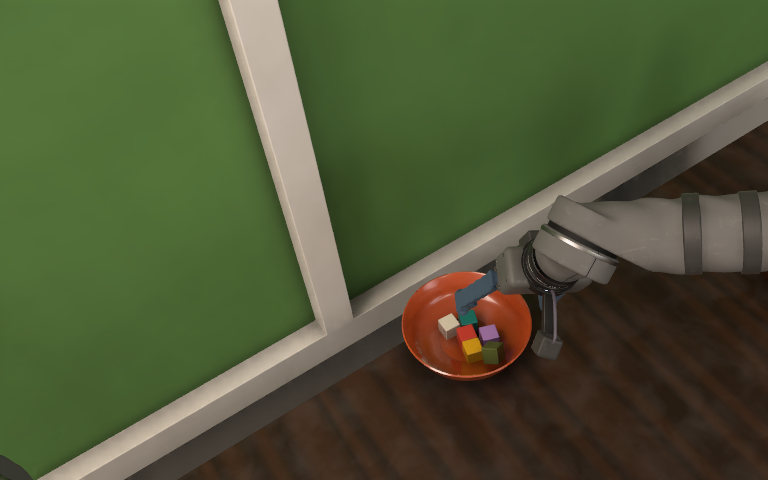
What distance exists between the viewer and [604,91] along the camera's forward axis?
3.956 feet

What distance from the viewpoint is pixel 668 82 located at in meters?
1.297

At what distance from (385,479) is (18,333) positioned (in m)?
0.477

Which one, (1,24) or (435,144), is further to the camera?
(435,144)

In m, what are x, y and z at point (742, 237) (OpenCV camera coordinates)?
(0.318, -0.002, 0.646)

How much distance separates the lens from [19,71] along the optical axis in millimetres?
673

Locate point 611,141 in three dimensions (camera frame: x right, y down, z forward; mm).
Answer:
(409, -177, 1311)

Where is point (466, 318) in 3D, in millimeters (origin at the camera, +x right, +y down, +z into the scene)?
(118, 112, 1043)

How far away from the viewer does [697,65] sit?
1317 millimetres

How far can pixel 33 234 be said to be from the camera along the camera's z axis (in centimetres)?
78.2

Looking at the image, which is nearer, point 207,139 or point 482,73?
point 207,139

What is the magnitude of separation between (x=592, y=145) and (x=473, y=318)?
0.440m

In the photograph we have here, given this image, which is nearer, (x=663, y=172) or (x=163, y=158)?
(x=163, y=158)

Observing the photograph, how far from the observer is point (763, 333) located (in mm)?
1009

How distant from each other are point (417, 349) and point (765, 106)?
1170mm

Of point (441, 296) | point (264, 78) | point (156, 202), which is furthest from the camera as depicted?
point (441, 296)

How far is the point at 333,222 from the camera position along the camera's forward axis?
1033 mm

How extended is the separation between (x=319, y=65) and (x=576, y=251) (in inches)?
14.72

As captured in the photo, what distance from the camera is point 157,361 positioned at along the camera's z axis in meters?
1.006

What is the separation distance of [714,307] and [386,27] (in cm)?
61.2

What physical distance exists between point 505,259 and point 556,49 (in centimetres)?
41.7

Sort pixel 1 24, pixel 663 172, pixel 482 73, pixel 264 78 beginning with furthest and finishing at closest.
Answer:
pixel 663 172 → pixel 482 73 → pixel 264 78 → pixel 1 24

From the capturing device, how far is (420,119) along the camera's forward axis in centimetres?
100.5
